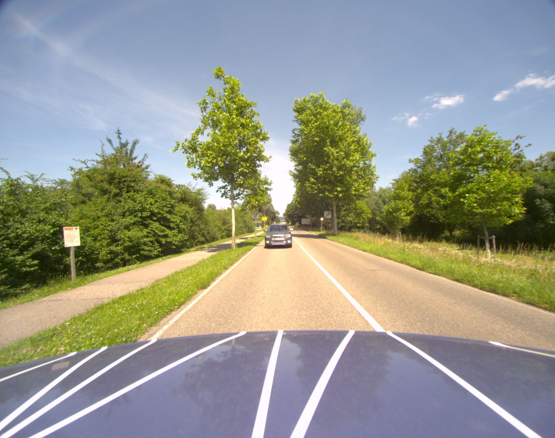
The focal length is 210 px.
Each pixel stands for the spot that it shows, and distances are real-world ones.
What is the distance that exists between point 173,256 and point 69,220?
4.90 m

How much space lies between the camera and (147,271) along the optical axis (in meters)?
8.74

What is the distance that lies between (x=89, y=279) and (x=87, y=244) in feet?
4.63

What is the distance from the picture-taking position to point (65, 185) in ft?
36.9

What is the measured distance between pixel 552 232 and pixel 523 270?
64.3 ft

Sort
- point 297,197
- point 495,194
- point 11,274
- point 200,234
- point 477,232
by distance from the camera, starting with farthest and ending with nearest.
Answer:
point 297,197, point 477,232, point 200,234, point 495,194, point 11,274

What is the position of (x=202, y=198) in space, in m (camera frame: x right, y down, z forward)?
(-6.83, -1.85, 19.35)

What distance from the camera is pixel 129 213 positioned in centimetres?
1091

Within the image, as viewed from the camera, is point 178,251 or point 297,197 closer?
point 178,251

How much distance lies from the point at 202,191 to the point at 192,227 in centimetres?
332

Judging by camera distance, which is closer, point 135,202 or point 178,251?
point 135,202

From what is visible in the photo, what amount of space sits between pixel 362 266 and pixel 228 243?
14.3 m

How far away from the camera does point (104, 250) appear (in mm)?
8994

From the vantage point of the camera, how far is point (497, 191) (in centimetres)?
1041

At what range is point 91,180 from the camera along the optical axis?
10193mm

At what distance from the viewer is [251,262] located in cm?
949

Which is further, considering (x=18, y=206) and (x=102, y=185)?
(x=102, y=185)

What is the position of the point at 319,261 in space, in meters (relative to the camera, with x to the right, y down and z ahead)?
(1.82, 1.85, 9.01)

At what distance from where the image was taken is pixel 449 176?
495 inches

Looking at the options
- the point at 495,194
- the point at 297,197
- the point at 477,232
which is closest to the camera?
the point at 495,194

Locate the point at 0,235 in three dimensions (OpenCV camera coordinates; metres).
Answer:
(-7.56, 0.47, 5.87)

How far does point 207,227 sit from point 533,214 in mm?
27152

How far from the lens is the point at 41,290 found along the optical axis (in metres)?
6.81
